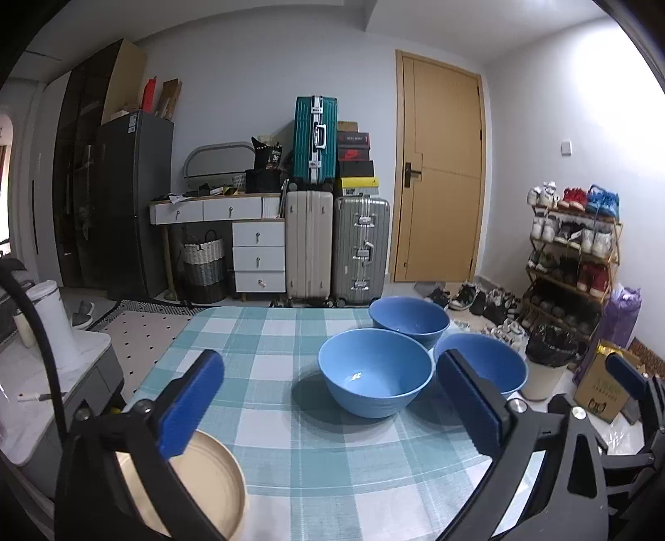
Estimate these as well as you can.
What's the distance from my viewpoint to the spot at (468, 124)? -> 72.2 inches.
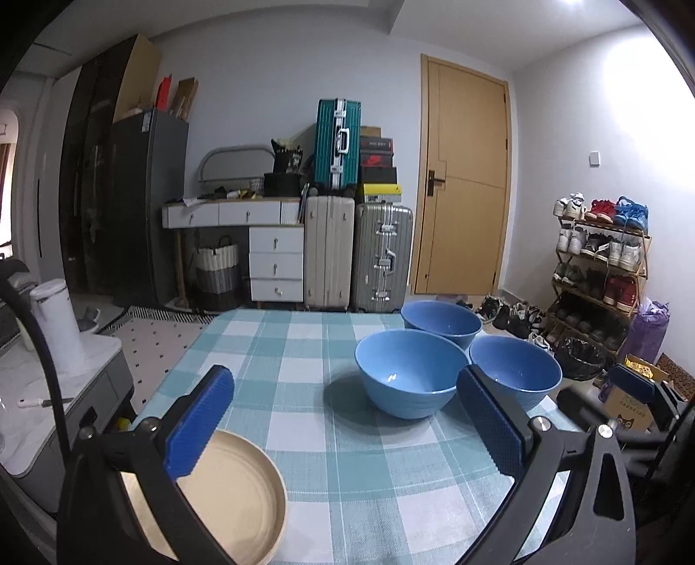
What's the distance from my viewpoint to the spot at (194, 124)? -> 65.0 inches.
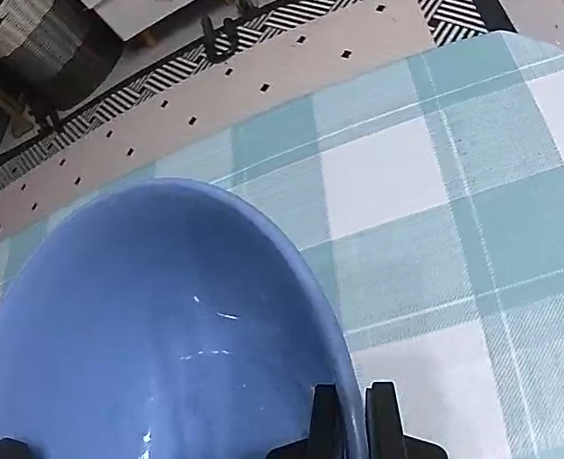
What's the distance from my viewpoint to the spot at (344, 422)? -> 3.8 inches.
